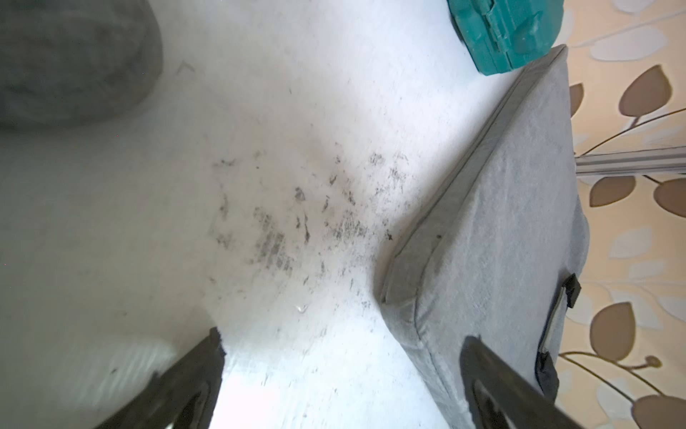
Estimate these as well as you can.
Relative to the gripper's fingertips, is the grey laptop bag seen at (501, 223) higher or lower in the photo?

higher

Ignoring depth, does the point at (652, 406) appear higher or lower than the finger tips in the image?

lower

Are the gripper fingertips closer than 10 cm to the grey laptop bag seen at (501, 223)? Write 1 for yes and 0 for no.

0

